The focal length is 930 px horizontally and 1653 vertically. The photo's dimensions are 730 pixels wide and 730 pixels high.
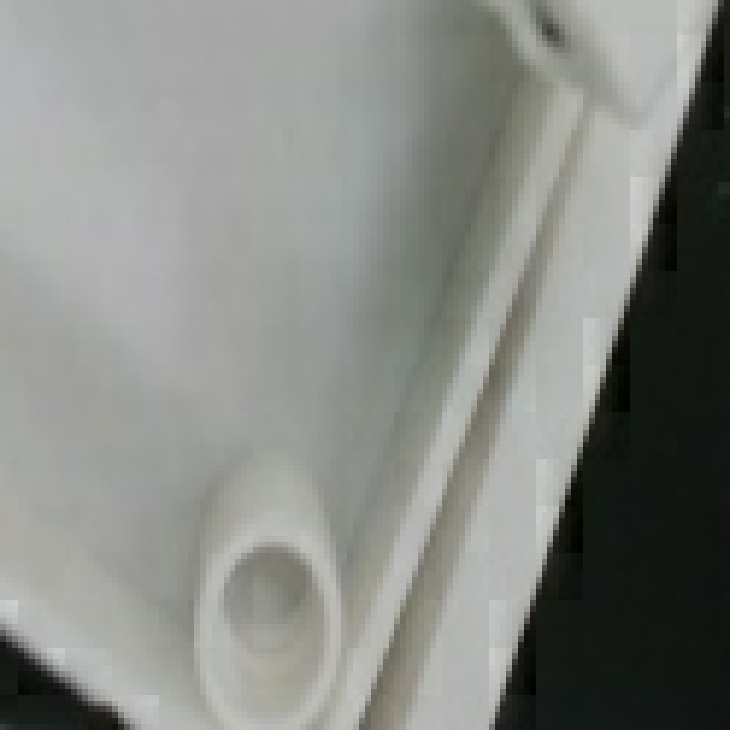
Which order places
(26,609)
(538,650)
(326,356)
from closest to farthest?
1. (26,609)
2. (326,356)
3. (538,650)

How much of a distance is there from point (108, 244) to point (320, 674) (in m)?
0.074

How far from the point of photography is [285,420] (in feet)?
0.764

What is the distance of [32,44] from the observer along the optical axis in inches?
8.33

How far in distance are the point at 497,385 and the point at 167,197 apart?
8.1 cm

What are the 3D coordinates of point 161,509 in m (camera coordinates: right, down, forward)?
(-0.049, 0.020, 0.232)

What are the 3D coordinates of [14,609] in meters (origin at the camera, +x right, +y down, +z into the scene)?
(-0.073, 0.029, 0.206)

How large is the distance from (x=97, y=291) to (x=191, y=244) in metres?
0.022

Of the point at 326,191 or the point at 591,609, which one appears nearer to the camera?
the point at 326,191

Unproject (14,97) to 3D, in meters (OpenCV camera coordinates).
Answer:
(-0.077, -0.033, 0.213)

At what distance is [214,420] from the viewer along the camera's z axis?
0.231 m

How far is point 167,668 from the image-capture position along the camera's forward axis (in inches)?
8.72

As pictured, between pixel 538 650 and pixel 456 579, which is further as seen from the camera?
pixel 538 650

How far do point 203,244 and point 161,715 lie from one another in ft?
0.199

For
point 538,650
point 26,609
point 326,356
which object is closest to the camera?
point 26,609

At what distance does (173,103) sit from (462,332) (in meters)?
0.072

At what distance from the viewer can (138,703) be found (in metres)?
0.211

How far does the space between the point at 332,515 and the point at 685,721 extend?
114 mm

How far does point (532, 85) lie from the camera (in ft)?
0.720

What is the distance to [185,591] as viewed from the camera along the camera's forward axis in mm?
236

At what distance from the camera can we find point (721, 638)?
266 mm

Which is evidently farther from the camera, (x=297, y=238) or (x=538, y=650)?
(x=538, y=650)

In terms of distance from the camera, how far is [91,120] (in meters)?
0.215
